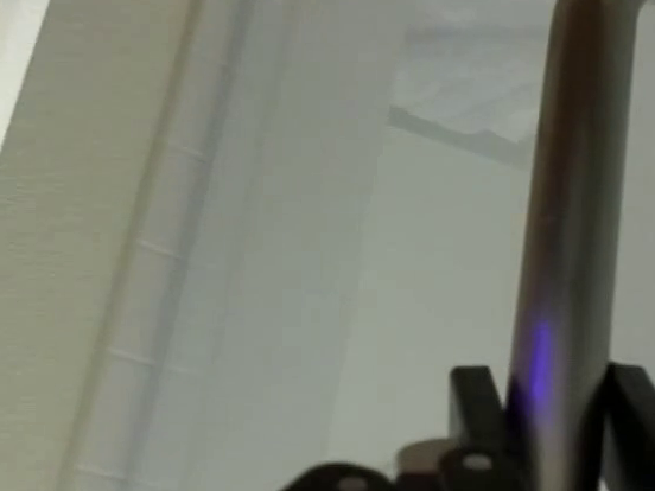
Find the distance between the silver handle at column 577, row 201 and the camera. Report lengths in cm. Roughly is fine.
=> 16 centimetres
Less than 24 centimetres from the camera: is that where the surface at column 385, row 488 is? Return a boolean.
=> true
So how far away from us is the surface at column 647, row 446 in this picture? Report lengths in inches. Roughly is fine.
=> 6 inches
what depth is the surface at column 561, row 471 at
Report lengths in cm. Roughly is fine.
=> 15 centimetres
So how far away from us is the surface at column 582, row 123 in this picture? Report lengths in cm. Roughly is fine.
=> 17 centimetres
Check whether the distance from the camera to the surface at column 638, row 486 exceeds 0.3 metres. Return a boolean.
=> false
